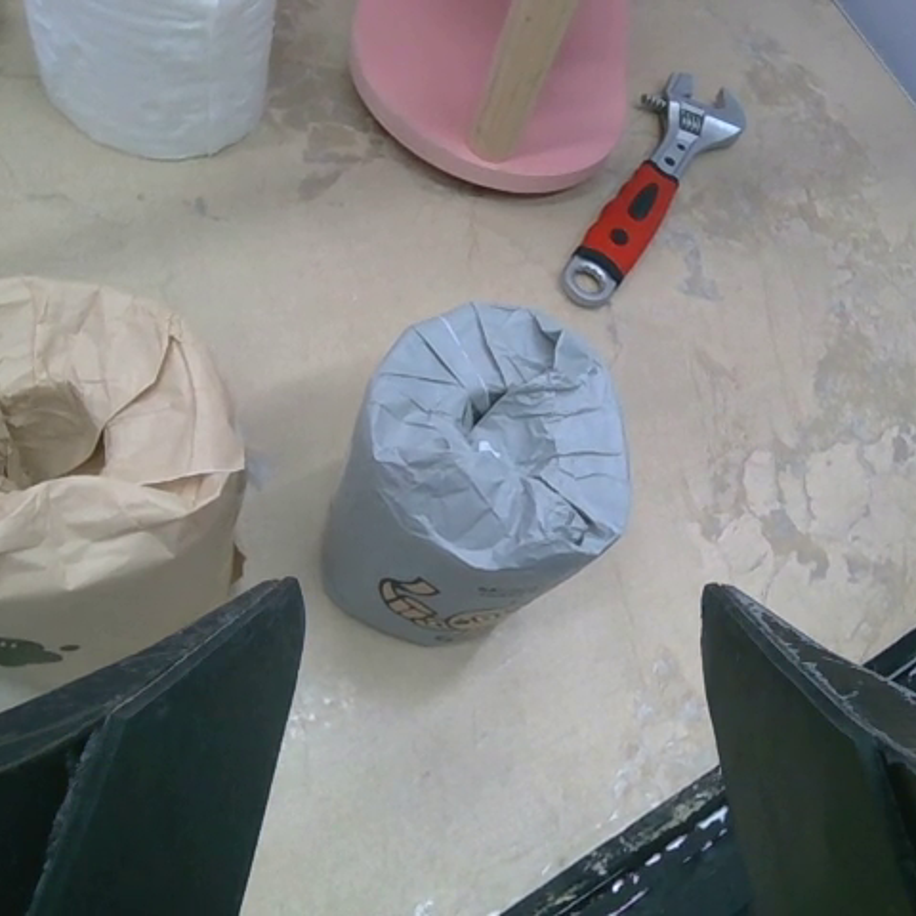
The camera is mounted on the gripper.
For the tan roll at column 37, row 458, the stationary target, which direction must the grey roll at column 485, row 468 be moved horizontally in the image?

left

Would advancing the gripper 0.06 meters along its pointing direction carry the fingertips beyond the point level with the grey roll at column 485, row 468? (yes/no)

No.

